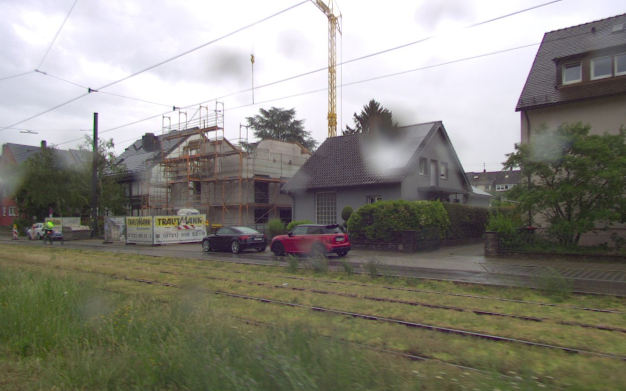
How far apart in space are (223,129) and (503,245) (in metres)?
24.7

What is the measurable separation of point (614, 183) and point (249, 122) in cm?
6173

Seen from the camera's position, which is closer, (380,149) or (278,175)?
(380,149)

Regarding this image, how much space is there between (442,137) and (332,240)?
15.9 m

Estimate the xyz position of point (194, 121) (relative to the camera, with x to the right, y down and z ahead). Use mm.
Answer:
(-9830, -5977, 38276)

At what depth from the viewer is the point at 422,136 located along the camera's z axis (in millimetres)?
29725

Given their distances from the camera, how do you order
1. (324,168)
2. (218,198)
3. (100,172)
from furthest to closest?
1. (100,172)
2. (218,198)
3. (324,168)

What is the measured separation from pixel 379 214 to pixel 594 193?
9.05 metres

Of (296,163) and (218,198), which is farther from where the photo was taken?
(296,163)

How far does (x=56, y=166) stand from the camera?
150 ft

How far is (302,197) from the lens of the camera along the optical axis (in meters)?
32.3

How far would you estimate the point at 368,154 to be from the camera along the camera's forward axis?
31031 mm

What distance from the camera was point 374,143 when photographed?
30.7 meters

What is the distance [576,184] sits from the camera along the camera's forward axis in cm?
1731

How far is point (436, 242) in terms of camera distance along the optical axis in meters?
23.4

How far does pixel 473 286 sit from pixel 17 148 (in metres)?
72.6

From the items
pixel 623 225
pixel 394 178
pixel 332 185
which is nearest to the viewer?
pixel 623 225

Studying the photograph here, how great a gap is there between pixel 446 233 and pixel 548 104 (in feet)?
25.9

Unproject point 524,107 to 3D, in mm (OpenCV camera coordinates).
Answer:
(10234, -4154, 22357)

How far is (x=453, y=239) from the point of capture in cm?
2566

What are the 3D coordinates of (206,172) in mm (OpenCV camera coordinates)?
(-9285, -1963, 40229)

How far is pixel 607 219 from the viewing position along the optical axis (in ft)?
54.8

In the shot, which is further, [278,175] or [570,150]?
[278,175]
